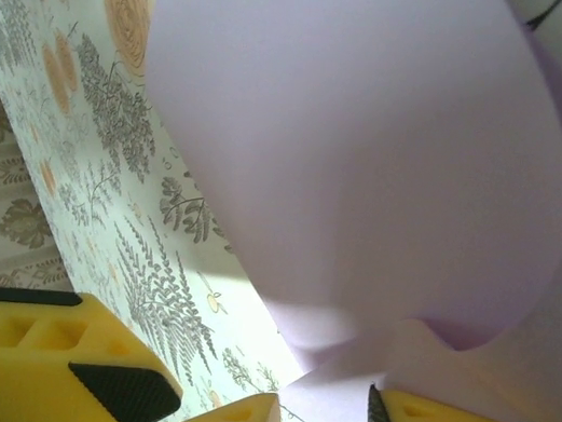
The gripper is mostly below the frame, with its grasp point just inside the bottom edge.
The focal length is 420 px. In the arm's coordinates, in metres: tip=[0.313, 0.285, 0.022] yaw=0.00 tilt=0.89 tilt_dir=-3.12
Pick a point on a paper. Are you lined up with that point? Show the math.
Paper: pixel (396, 159)
Going straight down, the gripper lands at: (366, 385)
Offset right in the image ~ 0.006 m
Offset up in the image ~ 0.055 m
Image right, in the arm's axes = (cos(yaw), sin(yaw)) = (cos(0.00), sin(0.00)) = (1.000, 0.000)
Image up, in the arm's axes = (-sin(yaw), cos(yaw)) = (0.000, 1.000)
Move = offset right * image right + offset up * image up = 0.006 * (1.000, 0.000) + 0.055 * (0.000, 1.000) = (0.006, 0.055) m
Goal = tip + move = (0.313, 0.285) + (0.006, 0.055) = (0.319, 0.340) m
Length of the move = sqrt(0.006**2 + 0.055**2) = 0.055 m
Lined up (within 0.02 m)? 0.055 >= 0.02, so no
